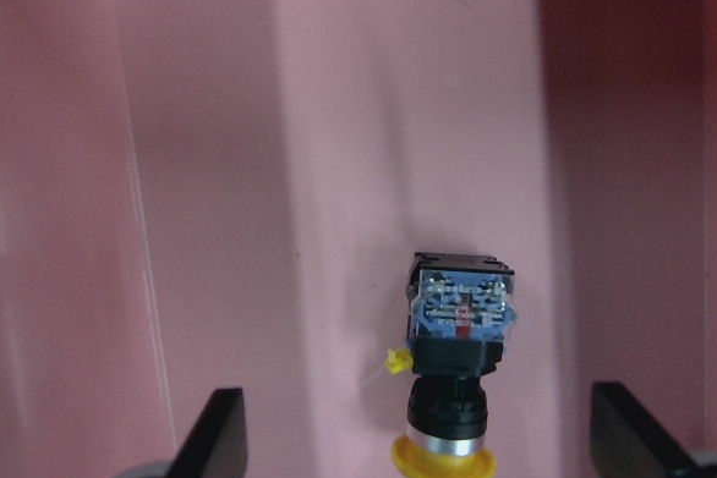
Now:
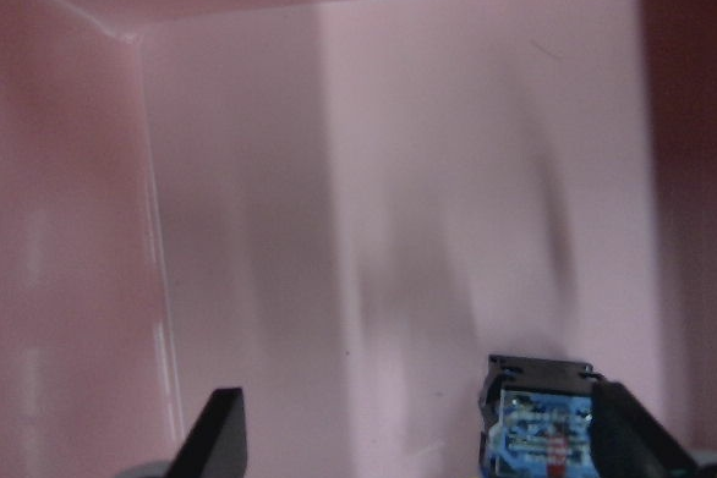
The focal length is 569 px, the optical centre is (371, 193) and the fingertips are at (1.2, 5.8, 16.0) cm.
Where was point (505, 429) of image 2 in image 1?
[423, 301]
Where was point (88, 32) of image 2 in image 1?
out of view
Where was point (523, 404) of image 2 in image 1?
[437, 280]
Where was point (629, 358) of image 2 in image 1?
[526, 255]
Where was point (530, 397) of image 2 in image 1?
[442, 274]
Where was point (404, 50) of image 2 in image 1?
out of view
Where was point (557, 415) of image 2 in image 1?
[463, 287]
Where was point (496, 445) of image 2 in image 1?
[415, 314]
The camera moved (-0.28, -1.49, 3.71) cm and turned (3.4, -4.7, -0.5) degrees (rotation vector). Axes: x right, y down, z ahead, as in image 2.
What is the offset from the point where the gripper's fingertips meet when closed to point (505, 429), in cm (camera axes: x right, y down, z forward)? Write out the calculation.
Same point in image 1: (423, 301)
Lens distortion: small
With the camera's turn undone = (423, 301) rotated by (-3.4, 4.7, 0.5) degrees = (470, 339)
Disparity in y = 339 - 429 = -90 px
Pixels from centre = 339 - 193 = 146 px
Depth = (focal length × move down - pixels from centre × move ahead) / disparity = (569 × (-1.49) - 146 × 3.71) / (-90) = (-847.81 - 541.66) / (-90) = -1389.47 / (-90) = 15.4 cm
Right of the camera = (x - centre x) × depth / focal length = (505 - 371) × 15.4 / 569 = 3.6 cm
Down from the camera = (y - centre y) × depth / focal length = (429 - 193) × 15.4 / 569 = 6.4 cm
Offset = (right, down, depth) - fingertips = (3.6, 6.4, 15.4) - (1.2, 5.8, 16.0) = (2.4, 0.6, -0.6) cm
Between the fingers? maybe
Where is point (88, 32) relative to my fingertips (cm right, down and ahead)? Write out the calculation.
Same point in image 1: out of view, so can't triangulate
Depth by eye ≈ 16.6 cm
Right of the camera = (x - centre x) × depth / focal length = (88 - 371) × 16.6 / 569 = -8.3 cm
Down from the camera = (y - centre y) × depth / focal length = (32 - 193) × 16.6 / 569 = -4.7 cm
Offset = (right, down, depth) - fingertips = (-8.3, -4.7, 16.6) - (1.2, 5.8, 16.0) = (-9.5, -10.5, 0.6) cm
Between the fingers? no
